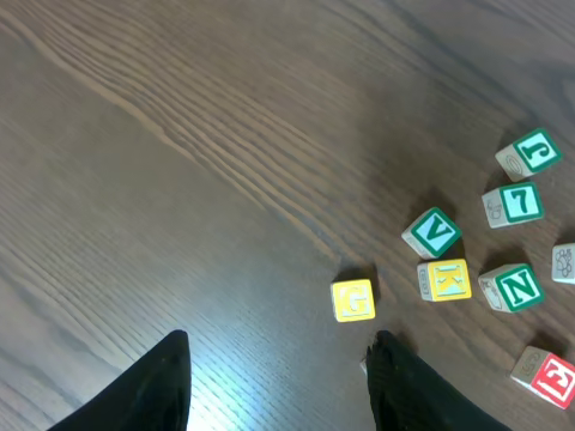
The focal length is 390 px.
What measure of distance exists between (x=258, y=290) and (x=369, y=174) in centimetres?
14.3

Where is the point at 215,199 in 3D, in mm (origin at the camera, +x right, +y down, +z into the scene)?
(-67, -15, 354)

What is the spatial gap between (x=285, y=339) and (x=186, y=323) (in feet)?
0.29

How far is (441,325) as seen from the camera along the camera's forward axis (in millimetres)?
328

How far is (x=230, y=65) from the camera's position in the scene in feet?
1.23

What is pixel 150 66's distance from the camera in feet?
1.24

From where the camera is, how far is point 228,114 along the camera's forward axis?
0.37 m

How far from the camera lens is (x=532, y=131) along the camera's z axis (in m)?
0.35

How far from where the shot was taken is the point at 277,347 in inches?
13.01

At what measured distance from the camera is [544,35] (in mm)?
366

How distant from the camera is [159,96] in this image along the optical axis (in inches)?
14.67

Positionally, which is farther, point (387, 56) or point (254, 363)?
point (387, 56)

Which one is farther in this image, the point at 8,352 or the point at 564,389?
the point at 8,352

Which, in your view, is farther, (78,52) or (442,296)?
(78,52)

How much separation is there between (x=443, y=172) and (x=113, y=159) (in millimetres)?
305

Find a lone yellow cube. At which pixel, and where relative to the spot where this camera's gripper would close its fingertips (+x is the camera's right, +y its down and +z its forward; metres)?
(352, 298), offset (0.054, 0.031, 0.210)

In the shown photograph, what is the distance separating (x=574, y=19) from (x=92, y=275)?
19.83 inches

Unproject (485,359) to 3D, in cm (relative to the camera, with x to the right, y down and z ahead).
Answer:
(16.3, 11.9, 32.3)
